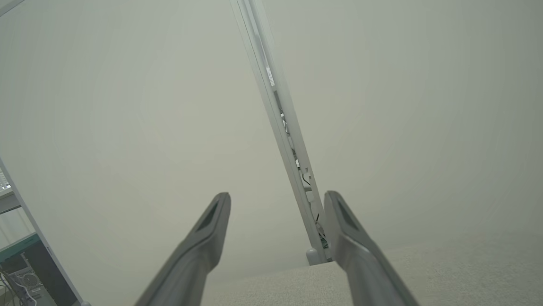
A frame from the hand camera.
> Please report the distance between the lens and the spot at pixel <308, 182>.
It's roughly 687 mm from the lens.
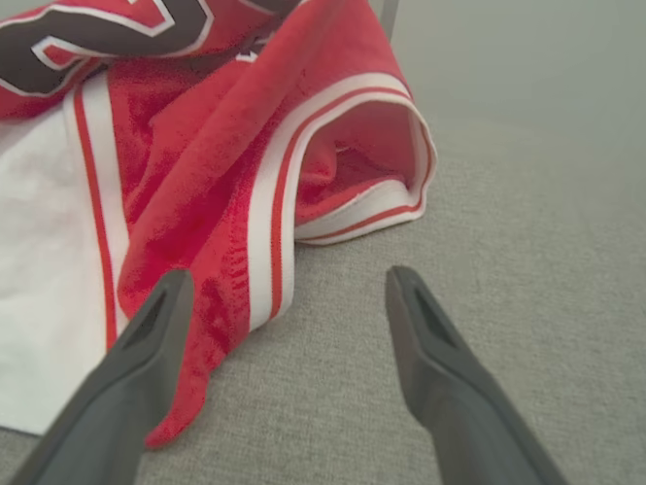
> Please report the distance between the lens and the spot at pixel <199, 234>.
It's roughly 161 mm from the lens.
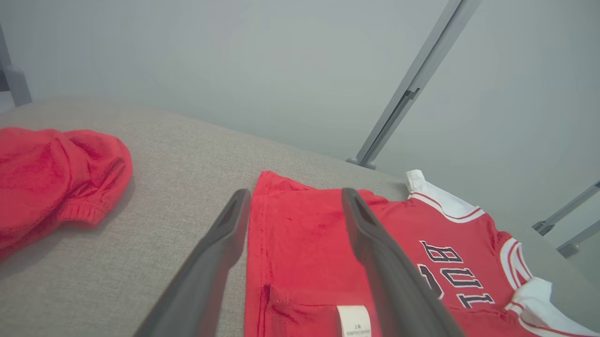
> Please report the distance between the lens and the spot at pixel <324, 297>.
It's roughly 195 mm from the lens.
